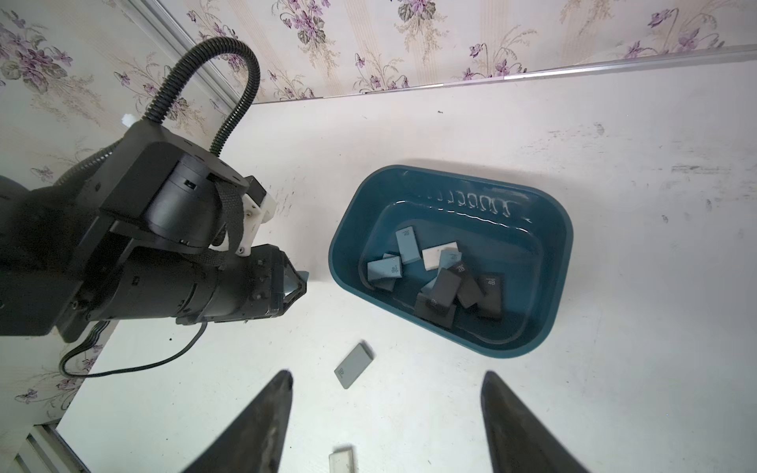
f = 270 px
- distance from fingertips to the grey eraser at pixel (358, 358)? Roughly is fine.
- approx. 25 cm
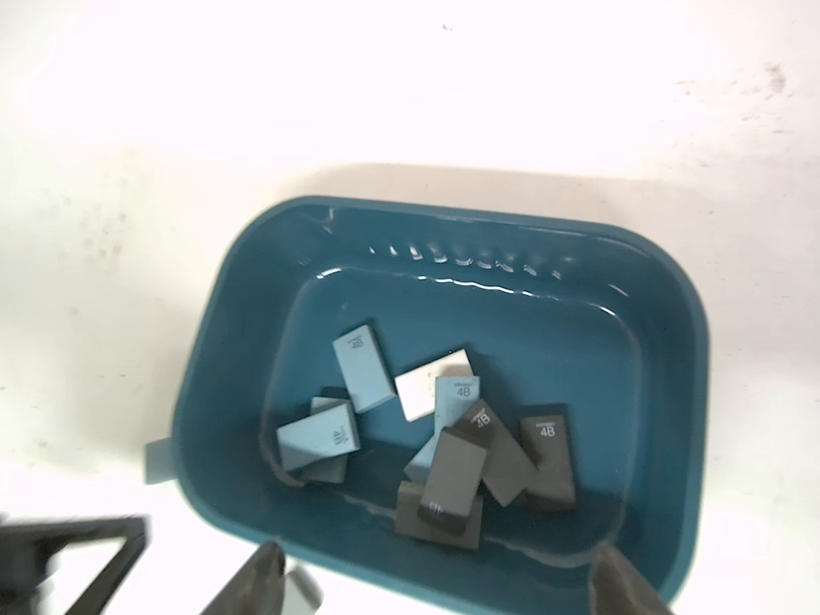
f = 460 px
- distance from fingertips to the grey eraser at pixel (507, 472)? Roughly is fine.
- approx. 14 cm
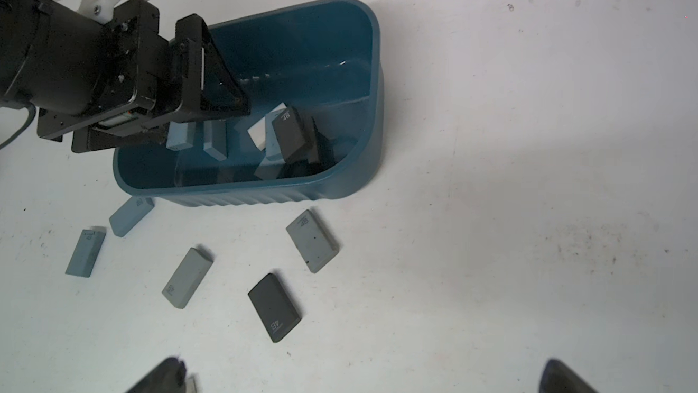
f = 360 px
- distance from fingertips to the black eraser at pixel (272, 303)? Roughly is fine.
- approx. 21 cm
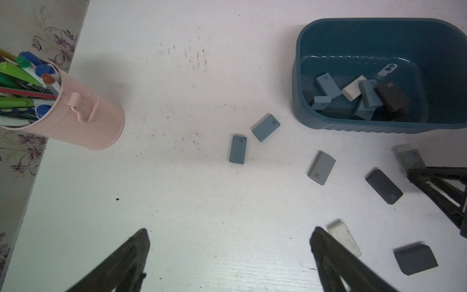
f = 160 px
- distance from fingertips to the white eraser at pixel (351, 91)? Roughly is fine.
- approx. 31 cm
